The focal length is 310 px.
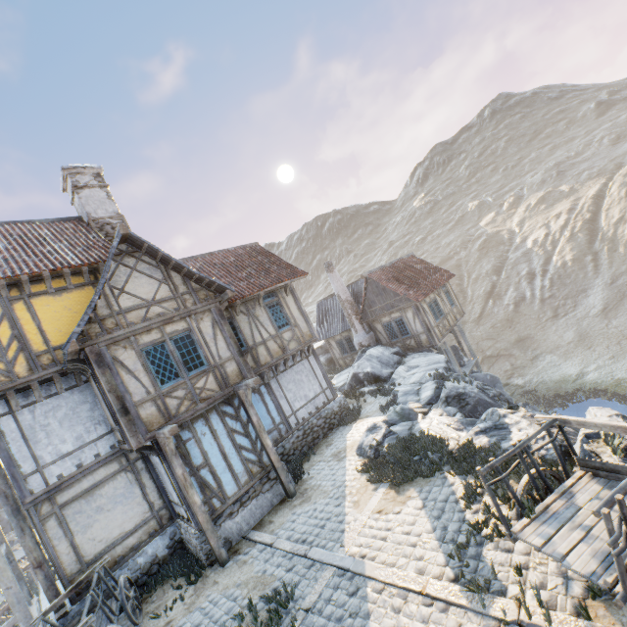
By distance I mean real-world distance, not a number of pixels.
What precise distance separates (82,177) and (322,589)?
16.1 m

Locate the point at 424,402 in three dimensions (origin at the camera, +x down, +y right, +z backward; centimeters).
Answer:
(340, 426, -1202)

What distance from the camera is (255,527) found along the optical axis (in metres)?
9.66

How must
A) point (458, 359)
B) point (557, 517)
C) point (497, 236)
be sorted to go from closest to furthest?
point (557, 517) < point (458, 359) < point (497, 236)

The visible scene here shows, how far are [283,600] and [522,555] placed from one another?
473 centimetres

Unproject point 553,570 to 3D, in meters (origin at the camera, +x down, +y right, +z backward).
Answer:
(3.84, 3.58, -4.68)

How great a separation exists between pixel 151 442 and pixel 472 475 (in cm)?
872

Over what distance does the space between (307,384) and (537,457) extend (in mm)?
9221

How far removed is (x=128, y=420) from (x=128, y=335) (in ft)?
7.83

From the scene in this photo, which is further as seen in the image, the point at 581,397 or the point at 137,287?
the point at 581,397

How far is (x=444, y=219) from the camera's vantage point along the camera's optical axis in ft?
256

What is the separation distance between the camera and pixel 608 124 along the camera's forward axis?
205 feet

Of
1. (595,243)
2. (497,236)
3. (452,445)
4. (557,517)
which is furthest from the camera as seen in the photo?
(497,236)

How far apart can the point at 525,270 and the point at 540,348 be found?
45.2 feet

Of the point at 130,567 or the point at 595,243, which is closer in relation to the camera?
the point at 130,567

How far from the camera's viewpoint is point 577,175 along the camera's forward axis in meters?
51.6

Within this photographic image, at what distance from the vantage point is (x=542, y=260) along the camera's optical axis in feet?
133

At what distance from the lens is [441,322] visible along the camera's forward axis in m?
20.8

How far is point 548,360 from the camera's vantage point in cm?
3006

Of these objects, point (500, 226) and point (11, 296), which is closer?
point (11, 296)

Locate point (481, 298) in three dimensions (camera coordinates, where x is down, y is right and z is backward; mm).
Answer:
(-2115, 23397, -43656)

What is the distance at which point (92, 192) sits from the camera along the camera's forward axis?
12.9m

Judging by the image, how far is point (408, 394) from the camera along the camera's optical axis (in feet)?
43.3
